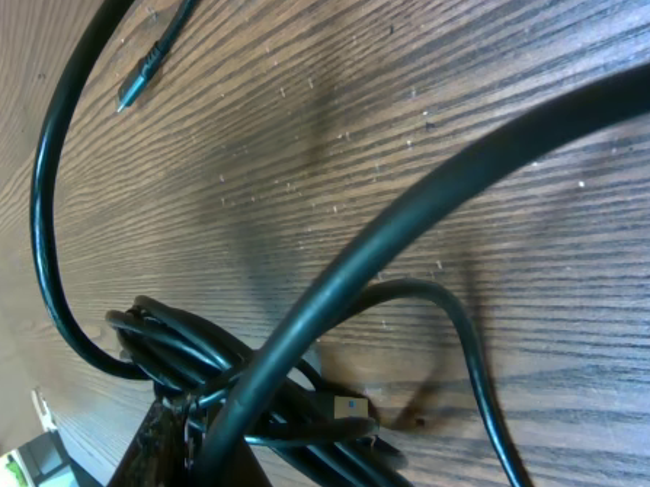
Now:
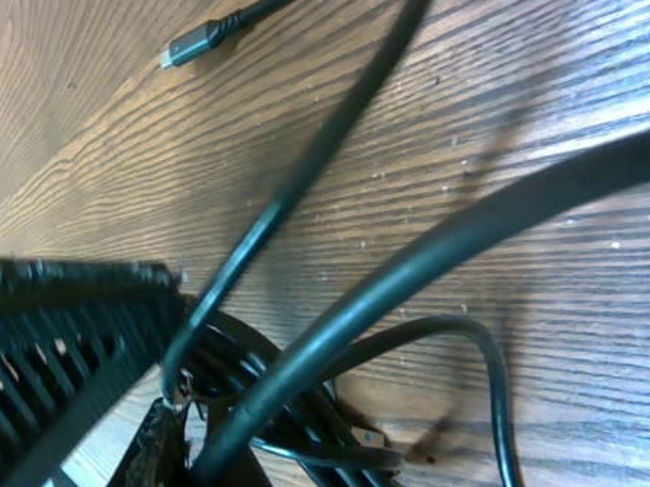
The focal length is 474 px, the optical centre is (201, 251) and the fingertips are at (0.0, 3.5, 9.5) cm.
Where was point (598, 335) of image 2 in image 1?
[571, 279]
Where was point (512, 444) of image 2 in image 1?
[494, 398]
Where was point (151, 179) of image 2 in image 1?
[127, 164]
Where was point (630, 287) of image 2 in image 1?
[599, 226]
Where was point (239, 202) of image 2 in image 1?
[212, 178]
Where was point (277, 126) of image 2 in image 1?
[240, 95]
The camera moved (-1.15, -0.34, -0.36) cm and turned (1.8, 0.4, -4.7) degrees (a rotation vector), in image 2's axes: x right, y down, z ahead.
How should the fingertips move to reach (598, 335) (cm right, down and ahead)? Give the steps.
In image 1: (571, 279)
Lens distortion: small
Corrected for the turn = (571, 279) rotated by (-1.8, -0.4, 4.7) degrees = (563, 324)
Disparity in x = 563 - 598 = -35 px
Pixels from centre = 563 - 201 = 362 px
Depth = (focal length * move right - pixels from centre * move ahead) / disparity = (474 * (-1.15) - 362 * (-0.36)) / (-35) = (-545.1 - (-130.32)) / (-35) = -414.78 / (-35) = 11.9 cm
Right of the camera = (x - centre x) * depth / focal length = (598 - 201) * 11.9 / 474 = 10.0 cm
Down from the camera = (y - centre y) * depth / focal length = (335 - 251) * 11.9 / 474 = 2.1 cm
From the fingertips = (right, down, depth) - fingertips = (10.0, 2.1, 11.9) - (0.0, 3.5, 9.5) = (10.0, -1.4, 2.4) cm
Would the fingertips close on that exact spot? no
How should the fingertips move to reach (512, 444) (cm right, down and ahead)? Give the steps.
In image 1: (494, 398)
Lens distortion: small
Corrected for the turn = (494, 398) rotated by (-1.8, -0.4, 4.7) degrees = (479, 437)
Disparity in x = 479 - 512 = -33 px
Pixels from centre = 479 - 201 = 278 px
Depth = (focal length * move right - pixels from centre * move ahead) / disparity = (474 * (-1.15) - 278 * (-0.36)) / (-33) = (-545.1 - (-100.08)) / (-33) = -445.02 / (-33) = 13.5 cm
Right of the camera: about 9.0 cm
Down from the camera: about 5.6 cm
From the fingertips = (right, down, depth) - fingertips = (9.0, 5.6, 13.5) - (0.0, 3.5, 9.5) = (9.0, 2.1, 4.0) cm
Would the fingertips close on that exact spot? no
